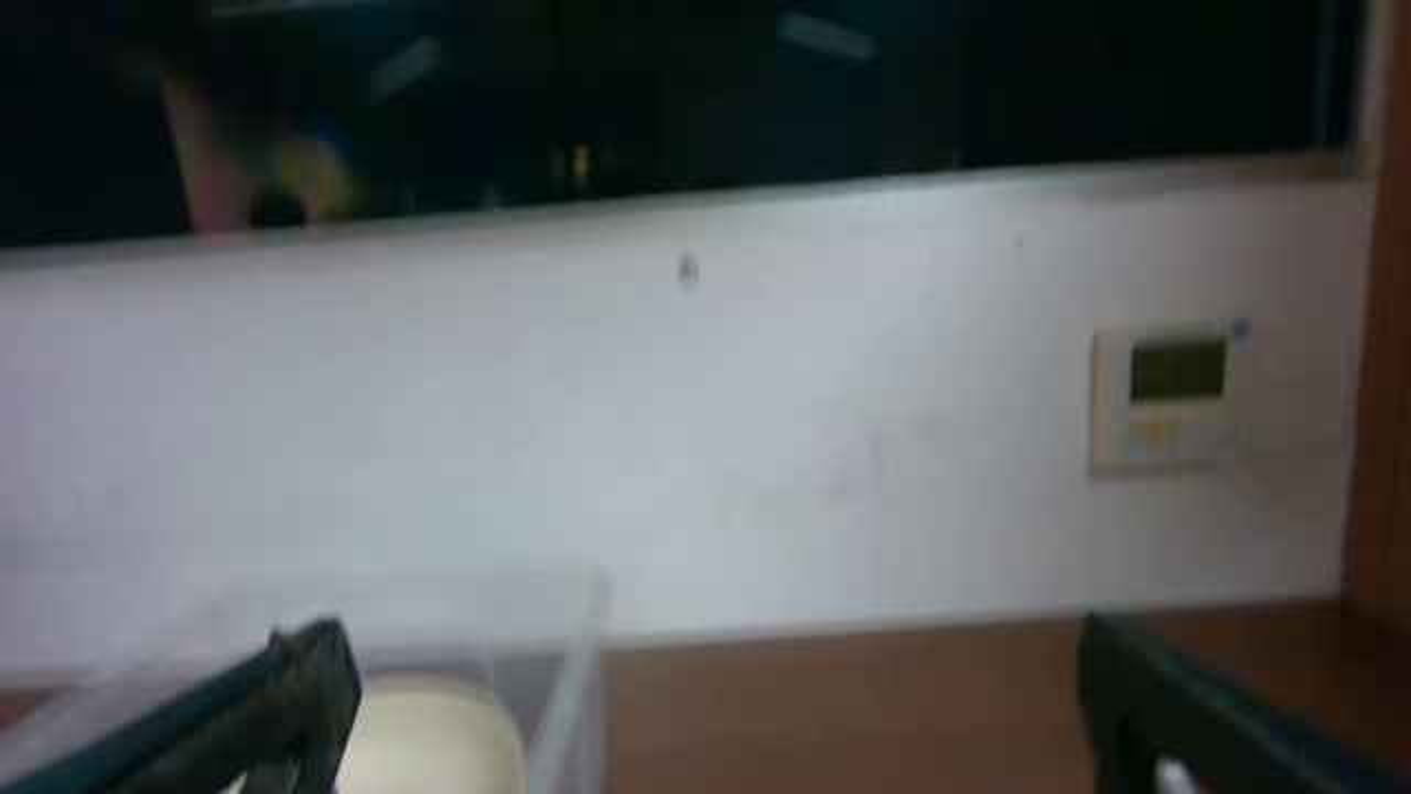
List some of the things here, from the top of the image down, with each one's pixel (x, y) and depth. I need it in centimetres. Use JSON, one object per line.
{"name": "white wall thermostat", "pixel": [1160, 395], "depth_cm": 59.9}
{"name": "clear plastic container", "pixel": [530, 640], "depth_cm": 49.9}
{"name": "white round object", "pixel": [411, 735], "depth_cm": 44.5}

